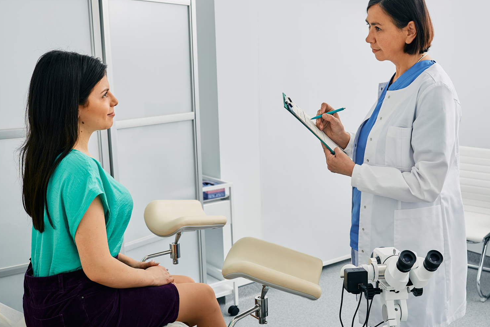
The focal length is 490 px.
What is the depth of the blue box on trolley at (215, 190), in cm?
272.9
